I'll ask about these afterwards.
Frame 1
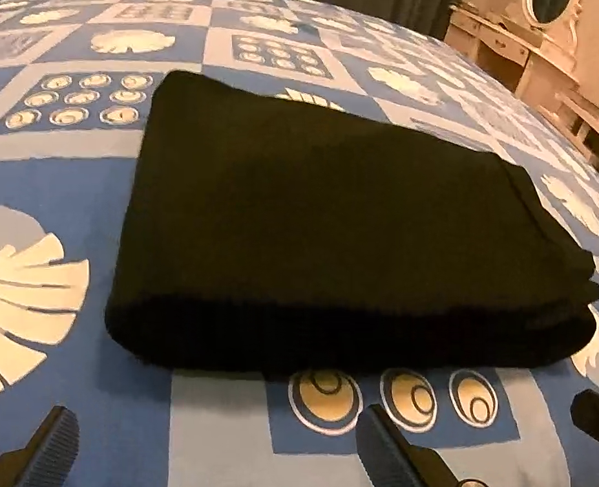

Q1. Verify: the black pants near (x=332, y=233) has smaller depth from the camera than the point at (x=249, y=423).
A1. no

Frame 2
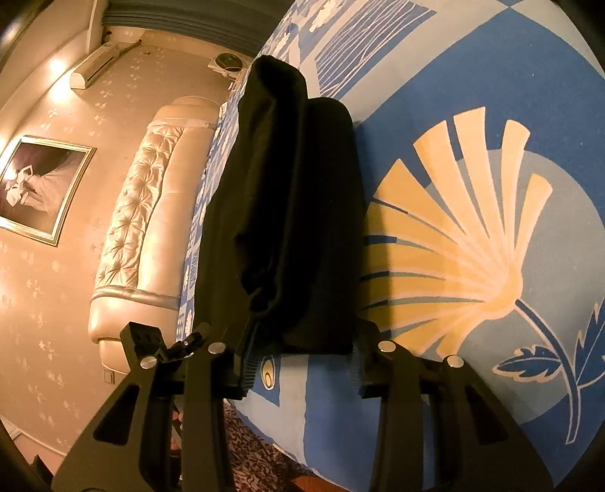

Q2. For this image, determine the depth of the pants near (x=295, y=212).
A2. 106 millimetres

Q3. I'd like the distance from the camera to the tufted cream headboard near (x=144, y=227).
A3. 1128 millimetres

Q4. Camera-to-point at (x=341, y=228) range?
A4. 110 millimetres

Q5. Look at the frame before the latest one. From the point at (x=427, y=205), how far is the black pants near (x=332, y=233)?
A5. 77 millimetres

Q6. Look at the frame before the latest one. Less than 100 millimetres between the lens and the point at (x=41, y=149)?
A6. no

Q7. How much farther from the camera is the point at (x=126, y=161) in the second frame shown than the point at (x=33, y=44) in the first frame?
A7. 930 millimetres

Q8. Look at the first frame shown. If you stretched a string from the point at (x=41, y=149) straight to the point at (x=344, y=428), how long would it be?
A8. 280 millimetres

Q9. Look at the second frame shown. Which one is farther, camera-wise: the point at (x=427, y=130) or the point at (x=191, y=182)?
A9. the point at (x=191, y=182)

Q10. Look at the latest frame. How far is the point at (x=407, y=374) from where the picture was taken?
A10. 62 millimetres

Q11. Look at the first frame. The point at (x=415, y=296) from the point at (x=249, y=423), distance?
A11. 88 millimetres

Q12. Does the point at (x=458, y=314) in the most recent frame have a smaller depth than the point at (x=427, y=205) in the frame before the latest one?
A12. yes

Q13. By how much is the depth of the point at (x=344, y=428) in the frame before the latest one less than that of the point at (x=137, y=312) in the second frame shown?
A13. 772 millimetres

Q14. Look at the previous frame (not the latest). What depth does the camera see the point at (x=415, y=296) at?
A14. 166 millimetres

